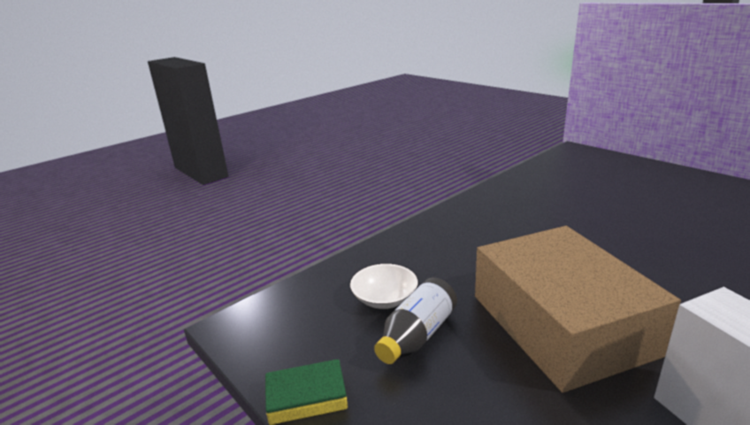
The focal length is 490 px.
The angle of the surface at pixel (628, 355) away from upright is 0 degrees.
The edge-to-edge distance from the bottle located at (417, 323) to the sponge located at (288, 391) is 4.4 cm.
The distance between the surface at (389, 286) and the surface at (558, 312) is 27.4 cm.
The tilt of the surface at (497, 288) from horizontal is 90 degrees.
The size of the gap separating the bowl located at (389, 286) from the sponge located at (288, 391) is 11.0 cm.
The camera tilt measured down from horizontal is 27 degrees.
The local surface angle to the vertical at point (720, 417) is 0 degrees.
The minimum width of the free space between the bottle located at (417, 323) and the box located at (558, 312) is 4.6 cm.
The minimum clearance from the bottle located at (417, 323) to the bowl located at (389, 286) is 0.7 cm.
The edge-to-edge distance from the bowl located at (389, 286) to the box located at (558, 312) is 8.5 cm.
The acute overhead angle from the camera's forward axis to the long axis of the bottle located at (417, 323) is 37 degrees.
